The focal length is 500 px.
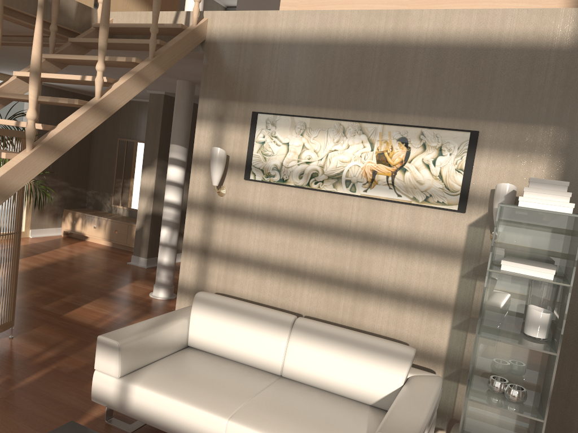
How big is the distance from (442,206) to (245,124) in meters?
1.49

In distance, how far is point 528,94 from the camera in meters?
2.84

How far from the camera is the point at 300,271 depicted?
11.4 feet

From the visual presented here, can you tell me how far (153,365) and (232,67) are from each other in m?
2.12

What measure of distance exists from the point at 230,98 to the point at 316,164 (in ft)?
2.78

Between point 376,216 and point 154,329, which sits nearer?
point 154,329

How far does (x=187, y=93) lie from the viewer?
5.37m

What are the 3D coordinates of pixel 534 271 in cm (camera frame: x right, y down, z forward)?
(114, 26, 233)

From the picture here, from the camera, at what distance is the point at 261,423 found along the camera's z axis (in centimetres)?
244

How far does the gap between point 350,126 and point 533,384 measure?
1832mm

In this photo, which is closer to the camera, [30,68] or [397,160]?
[30,68]

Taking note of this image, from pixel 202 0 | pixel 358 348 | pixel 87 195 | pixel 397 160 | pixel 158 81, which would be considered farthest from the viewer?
pixel 87 195

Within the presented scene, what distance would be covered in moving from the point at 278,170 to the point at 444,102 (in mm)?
1175

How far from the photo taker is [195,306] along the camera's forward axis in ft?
10.8

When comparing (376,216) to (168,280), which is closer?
(376,216)

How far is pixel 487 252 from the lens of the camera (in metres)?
2.96

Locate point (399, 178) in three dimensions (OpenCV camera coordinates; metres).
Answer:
(0.70, -0.24, 3.14)

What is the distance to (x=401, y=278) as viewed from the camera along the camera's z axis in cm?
318

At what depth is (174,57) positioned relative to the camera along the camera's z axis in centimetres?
344

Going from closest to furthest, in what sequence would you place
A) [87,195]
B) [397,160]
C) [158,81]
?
[397,160], [158,81], [87,195]

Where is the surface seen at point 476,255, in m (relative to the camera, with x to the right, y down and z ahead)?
(1.12, 0.23, 2.98)

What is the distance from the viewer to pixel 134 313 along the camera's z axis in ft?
16.2

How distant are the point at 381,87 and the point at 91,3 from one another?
3.67m
